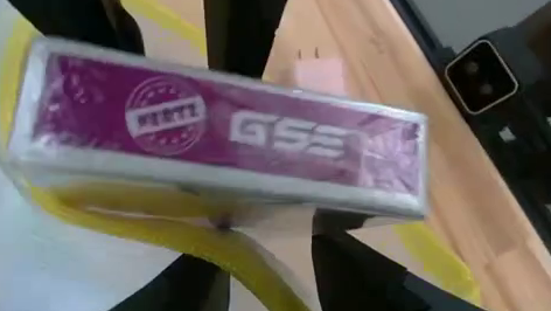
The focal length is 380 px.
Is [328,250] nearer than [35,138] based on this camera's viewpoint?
No

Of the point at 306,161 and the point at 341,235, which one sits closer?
the point at 306,161

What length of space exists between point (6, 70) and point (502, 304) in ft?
1.126

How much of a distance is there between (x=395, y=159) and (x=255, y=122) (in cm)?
2.2

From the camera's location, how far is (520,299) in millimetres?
261

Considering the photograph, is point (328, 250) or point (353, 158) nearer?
point (353, 158)

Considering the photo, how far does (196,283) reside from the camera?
0.220 feet

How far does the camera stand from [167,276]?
0.070m

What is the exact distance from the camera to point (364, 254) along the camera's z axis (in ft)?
0.276

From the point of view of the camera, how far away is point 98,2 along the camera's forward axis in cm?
6.4

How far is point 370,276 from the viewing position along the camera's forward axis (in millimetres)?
73

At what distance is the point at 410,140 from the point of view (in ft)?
0.196

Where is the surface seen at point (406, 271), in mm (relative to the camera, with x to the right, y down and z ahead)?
(26, 23, 75)

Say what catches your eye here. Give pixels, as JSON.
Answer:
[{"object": "purple box", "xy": [215, 128]}]

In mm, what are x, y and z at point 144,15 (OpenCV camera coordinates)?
(-86, -91, 243)

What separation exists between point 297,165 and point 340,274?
0.127ft

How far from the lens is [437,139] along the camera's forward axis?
283 millimetres

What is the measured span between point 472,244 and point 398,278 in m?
0.226
